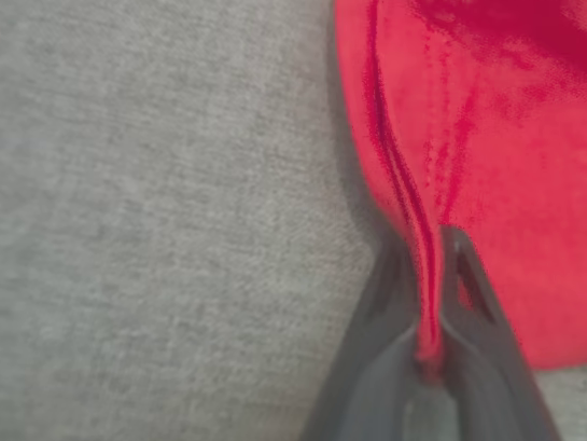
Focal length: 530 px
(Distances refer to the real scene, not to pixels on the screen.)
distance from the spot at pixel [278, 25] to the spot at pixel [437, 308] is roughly 7 cm
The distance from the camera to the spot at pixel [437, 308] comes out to 8 cm.
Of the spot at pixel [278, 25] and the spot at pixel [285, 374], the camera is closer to the spot at pixel [285, 374].
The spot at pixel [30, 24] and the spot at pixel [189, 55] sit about 3 cm from each other.
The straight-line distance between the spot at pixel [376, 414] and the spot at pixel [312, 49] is 8 cm.
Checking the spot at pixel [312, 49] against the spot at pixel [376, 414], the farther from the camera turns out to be the spot at pixel [312, 49].
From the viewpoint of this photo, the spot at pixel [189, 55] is 11 cm away.
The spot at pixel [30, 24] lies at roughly 11 cm from the camera.
